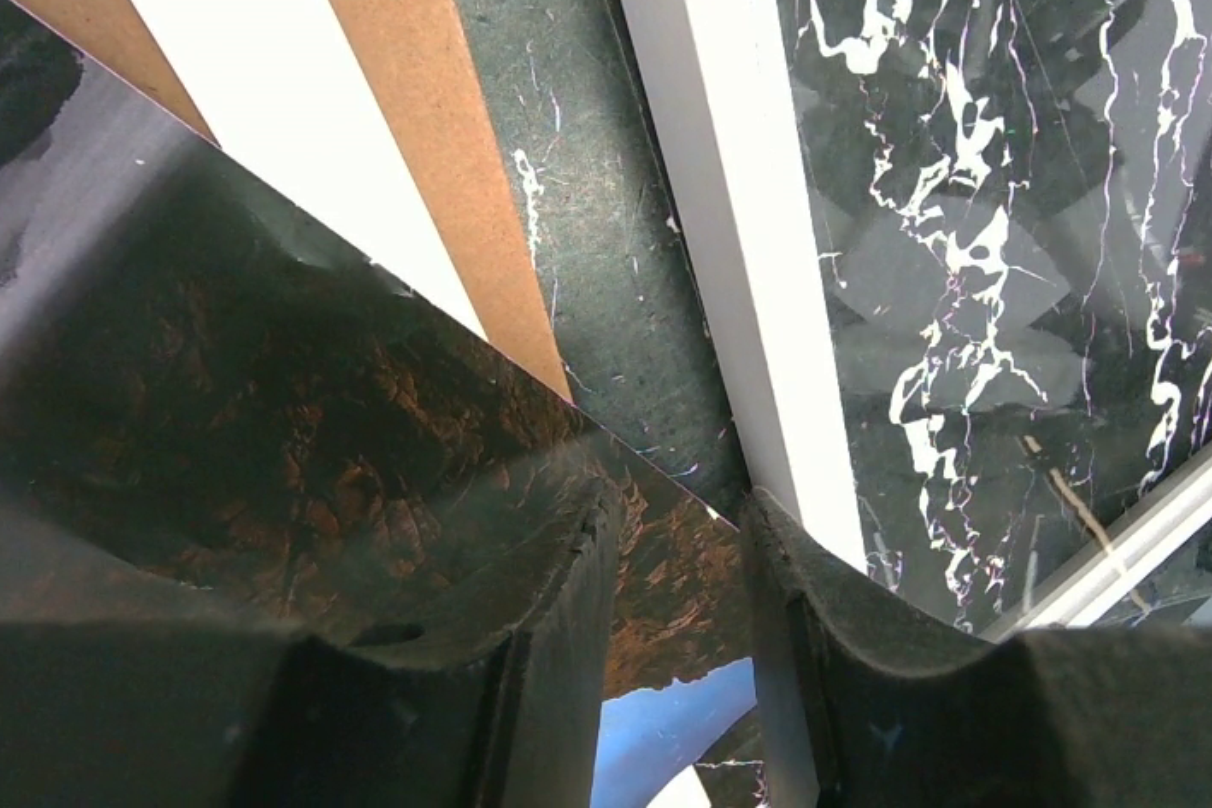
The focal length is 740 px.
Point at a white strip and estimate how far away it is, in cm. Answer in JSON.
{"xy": [703, 29], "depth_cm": 13.2}
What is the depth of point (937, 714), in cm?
4.4
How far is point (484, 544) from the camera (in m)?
0.172
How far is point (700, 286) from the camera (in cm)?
18.0
